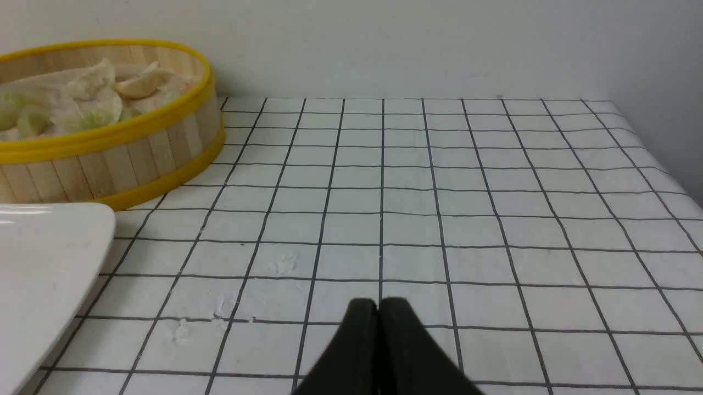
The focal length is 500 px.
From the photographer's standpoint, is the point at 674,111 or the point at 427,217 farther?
the point at 674,111

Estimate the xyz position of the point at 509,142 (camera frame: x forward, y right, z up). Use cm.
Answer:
(51.0, 15.1, 6.6)

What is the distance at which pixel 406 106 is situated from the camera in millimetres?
584

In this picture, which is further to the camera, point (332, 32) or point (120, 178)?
point (332, 32)

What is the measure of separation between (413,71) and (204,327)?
401 mm

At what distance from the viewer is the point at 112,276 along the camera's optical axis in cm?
35.7

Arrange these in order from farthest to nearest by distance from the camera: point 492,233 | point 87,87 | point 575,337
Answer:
point 87,87 > point 492,233 > point 575,337

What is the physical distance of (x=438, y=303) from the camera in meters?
0.331

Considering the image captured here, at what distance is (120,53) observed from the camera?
571 millimetres

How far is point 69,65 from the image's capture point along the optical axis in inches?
22.15

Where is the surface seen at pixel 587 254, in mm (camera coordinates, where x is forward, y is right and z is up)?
(368, 166, -36)

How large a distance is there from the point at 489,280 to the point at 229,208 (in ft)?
0.720

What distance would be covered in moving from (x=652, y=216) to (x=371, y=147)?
255mm

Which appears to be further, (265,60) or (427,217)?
(265,60)

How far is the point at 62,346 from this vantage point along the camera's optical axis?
1.001 ft

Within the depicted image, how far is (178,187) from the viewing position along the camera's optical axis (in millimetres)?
449

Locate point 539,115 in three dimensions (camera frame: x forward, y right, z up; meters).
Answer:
(0.561, 0.199, 0.102)

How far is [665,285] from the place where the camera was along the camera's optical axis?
0.340 metres

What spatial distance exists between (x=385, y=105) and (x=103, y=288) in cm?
36.4

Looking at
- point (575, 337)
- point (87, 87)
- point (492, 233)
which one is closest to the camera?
point (575, 337)

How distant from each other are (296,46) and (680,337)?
1.538 ft

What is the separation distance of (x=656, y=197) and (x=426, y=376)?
420mm

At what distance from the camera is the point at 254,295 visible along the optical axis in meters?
0.339
